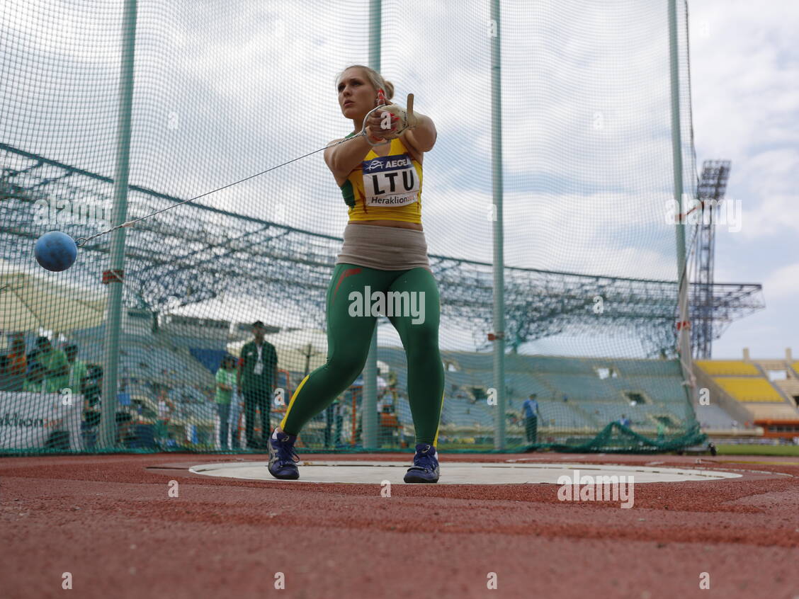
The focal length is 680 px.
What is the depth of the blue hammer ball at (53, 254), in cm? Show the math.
Edge pixels: (33, 251), (77, 251)
True span ≈ 20.2 cm
Span in pixels = 77 - 33 = 44 px
Depth = focal length · true span / span in pixels = 680 · 20.2 / 44 = 312.2 cm
